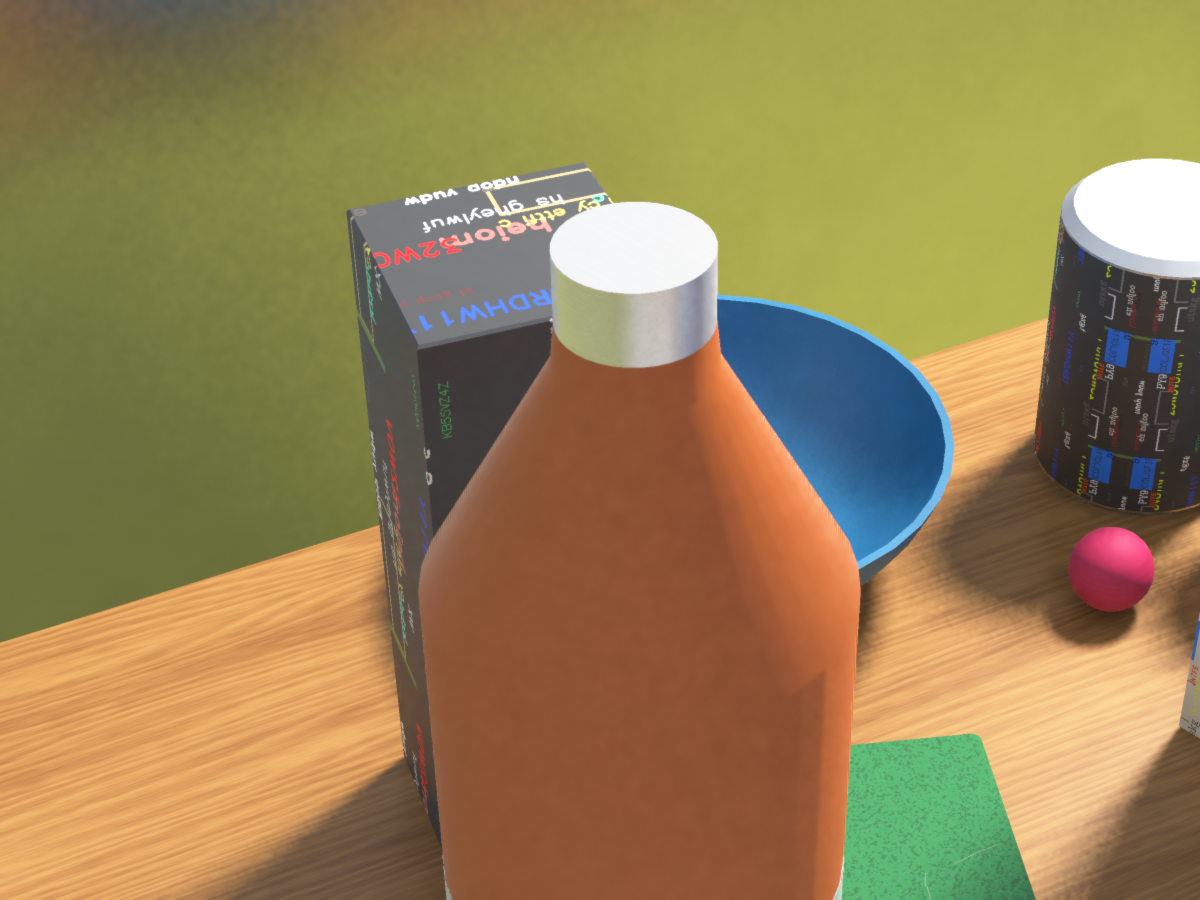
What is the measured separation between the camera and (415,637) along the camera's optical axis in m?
0.666

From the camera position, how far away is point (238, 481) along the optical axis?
3.497 ft

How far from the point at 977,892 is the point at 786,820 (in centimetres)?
21.3

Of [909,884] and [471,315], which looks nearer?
[471,315]

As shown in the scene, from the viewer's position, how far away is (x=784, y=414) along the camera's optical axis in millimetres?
854

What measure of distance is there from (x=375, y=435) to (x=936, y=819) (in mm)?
198

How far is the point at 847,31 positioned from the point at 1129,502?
1.114 ft

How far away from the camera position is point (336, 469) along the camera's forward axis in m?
1.088

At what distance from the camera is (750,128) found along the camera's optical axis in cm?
108.2

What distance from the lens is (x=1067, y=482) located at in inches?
32.84

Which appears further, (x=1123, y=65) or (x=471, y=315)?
(x=1123, y=65)

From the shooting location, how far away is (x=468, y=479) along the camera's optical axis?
59.3 centimetres

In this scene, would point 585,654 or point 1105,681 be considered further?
point 1105,681

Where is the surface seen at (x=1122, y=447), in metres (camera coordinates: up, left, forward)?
(0.001, -0.185, 0.810)

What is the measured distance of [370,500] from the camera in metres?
1.108

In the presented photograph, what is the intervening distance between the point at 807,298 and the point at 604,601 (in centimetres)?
75.6

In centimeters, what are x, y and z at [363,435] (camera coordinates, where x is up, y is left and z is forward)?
(0.7, 11.2, 108.3)
